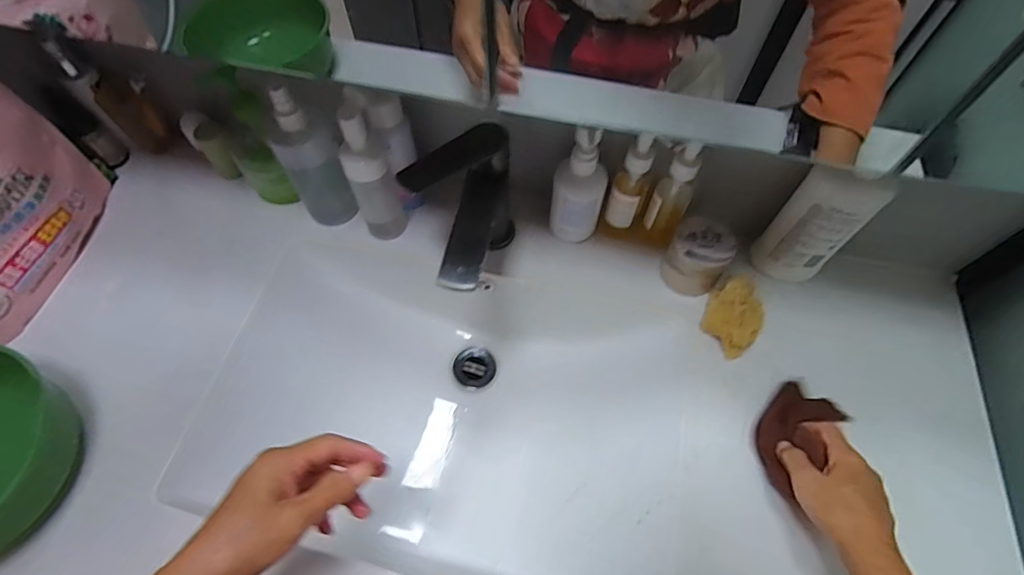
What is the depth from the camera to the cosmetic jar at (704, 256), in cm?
54.9
